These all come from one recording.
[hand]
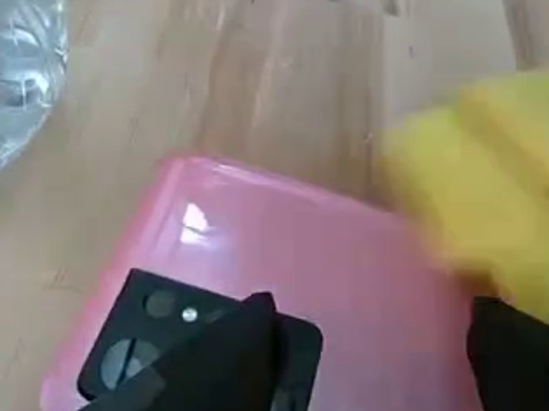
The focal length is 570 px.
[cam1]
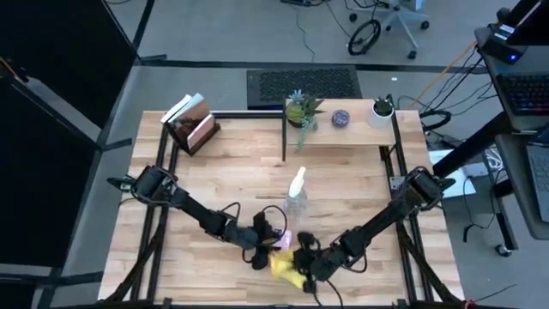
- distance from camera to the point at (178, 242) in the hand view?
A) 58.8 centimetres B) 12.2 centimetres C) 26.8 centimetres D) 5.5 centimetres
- B) 12.2 centimetres
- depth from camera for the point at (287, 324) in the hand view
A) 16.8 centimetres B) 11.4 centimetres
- B) 11.4 centimetres
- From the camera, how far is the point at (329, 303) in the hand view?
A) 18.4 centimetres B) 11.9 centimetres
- B) 11.9 centimetres
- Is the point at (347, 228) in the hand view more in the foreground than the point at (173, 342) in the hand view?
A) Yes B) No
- B) No
